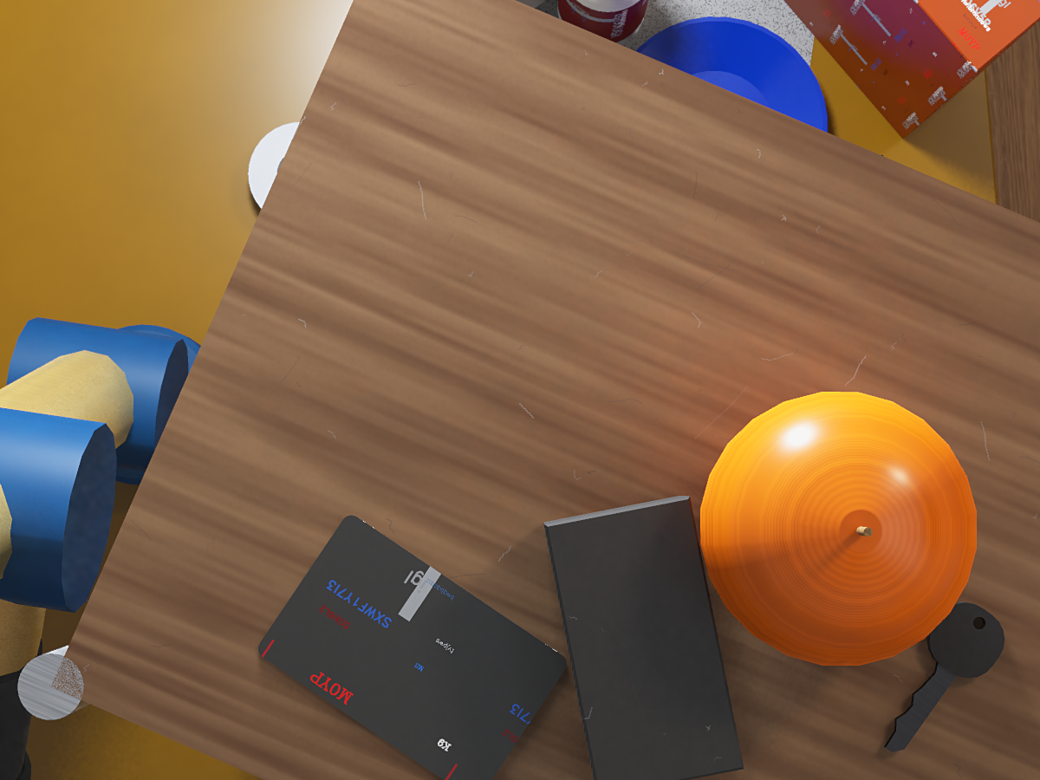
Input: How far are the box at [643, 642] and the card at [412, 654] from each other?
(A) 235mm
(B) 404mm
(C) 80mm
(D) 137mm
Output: C
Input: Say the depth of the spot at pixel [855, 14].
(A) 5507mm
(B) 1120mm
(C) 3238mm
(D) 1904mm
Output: B
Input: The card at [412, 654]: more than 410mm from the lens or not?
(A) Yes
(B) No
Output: A
